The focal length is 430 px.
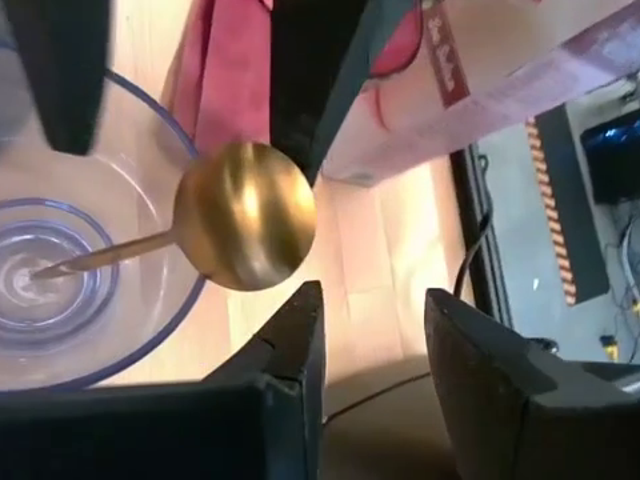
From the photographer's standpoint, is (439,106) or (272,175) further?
(439,106)

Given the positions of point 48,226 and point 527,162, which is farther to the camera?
point 527,162

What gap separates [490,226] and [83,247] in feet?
1.129

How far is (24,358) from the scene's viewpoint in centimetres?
21.5

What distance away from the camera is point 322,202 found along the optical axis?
32.9 centimetres

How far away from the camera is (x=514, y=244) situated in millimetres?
1950

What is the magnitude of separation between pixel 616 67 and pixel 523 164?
216.3 centimetres

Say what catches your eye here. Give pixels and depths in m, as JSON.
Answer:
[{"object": "small gold spoon", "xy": [243, 212], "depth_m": 0.113}]

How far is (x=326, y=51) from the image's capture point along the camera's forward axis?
11.3 centimetres

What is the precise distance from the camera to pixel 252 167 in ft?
0.374

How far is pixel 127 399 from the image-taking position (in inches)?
1.44

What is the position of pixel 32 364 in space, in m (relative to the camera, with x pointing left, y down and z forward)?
(0.138, 0.060, 0.216)

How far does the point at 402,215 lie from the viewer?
1.218ft

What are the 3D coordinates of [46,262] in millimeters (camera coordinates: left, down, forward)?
(138, 11, 227)

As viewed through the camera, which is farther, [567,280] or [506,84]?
[567,280]

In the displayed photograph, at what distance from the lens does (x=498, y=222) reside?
1.925 m

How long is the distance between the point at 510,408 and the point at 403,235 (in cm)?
30.7
